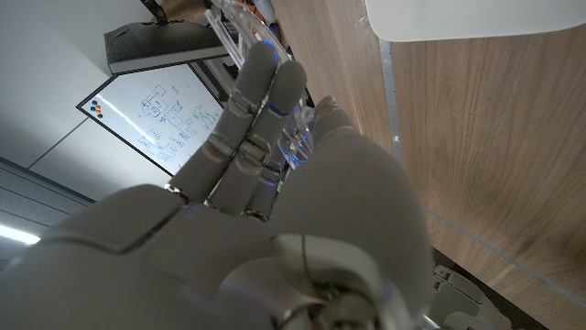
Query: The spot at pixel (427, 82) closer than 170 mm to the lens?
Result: no
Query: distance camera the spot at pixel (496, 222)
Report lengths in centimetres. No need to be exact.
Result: 38
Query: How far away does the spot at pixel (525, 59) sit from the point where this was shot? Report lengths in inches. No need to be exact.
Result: 8
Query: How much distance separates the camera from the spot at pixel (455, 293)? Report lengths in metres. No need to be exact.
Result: 0.32
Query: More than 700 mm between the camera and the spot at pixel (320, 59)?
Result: no
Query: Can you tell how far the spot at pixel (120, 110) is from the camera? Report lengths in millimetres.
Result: 1532
